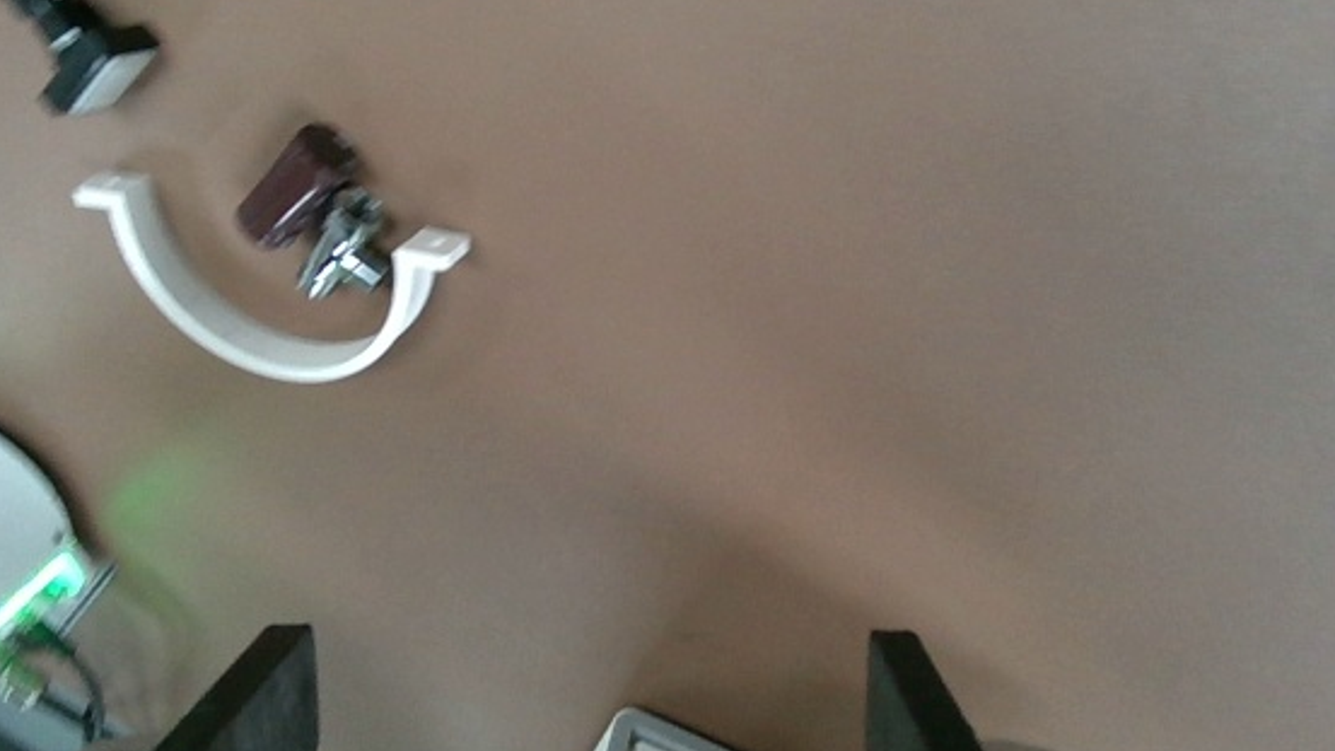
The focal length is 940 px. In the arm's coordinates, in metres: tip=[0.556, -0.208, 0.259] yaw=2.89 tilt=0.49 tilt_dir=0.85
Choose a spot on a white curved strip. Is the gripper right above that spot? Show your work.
White curved strip: pixel (237, 339)
Where the gripper would land: (769, 166)
Gap right in the picture ≈ -0.271 m
Gap up in the picture ≈ -0.107 m
Picture right, in the arm's axes = (cos(yaw), sin(yaw)) = (cos(2.89), sin(2.89)) = (-0.969, 0.249)
Picture up, in the arm's axes = (-sin(yaw), cos(yaw)) = (-0.249, -0.969)
Move = gap right × picture right + gap up × picture up = -0.271 × (-0.969, 0.249) + (-0.107) × (-0.249, -0.969) = (0.289, 0.036) m
Target = tip + move = (0.556, -0.208) + (0.289, 0.036) = (0.845, -0.172) m
Distance to move = √(0.289² + 0.036²) = 0.291 m
Lined up (within 0.02 m)? 0.291 ≥ 0.02, so no
